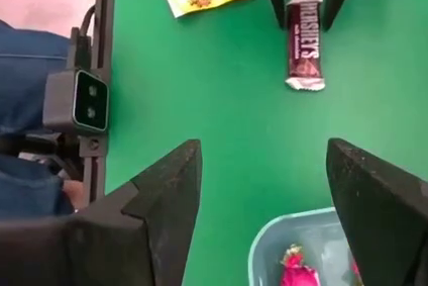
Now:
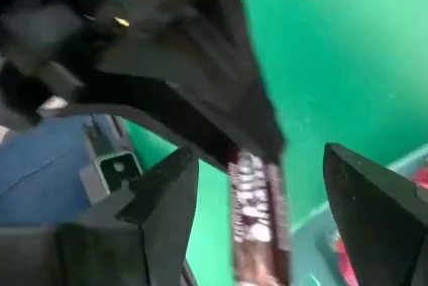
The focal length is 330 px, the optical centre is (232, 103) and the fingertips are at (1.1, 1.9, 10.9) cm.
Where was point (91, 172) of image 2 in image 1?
[62, 78]
